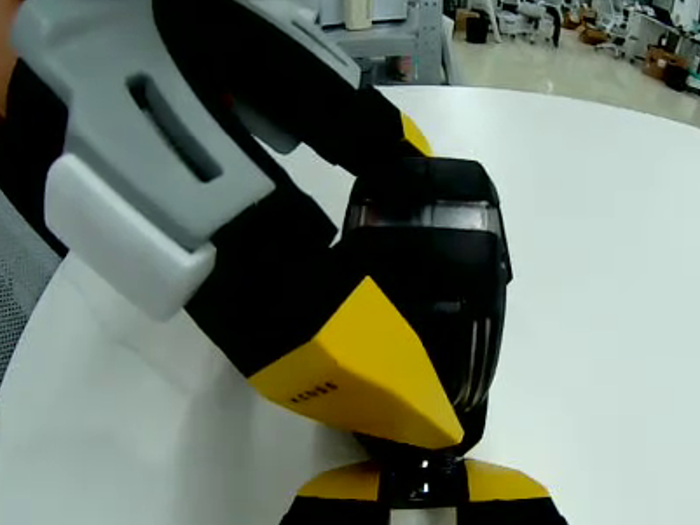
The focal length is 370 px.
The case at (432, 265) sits 8.7 centimetres from the camera.
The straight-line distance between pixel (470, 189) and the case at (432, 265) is 2.6 centimetres.
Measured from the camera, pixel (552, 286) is 16.6 centimetres away.
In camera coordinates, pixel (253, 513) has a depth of 11.5 centimetres.
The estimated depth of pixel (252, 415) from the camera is 14.5 centimetres.
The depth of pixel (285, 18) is 10.6 centimetres.
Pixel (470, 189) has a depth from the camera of 9.6 centimetres.
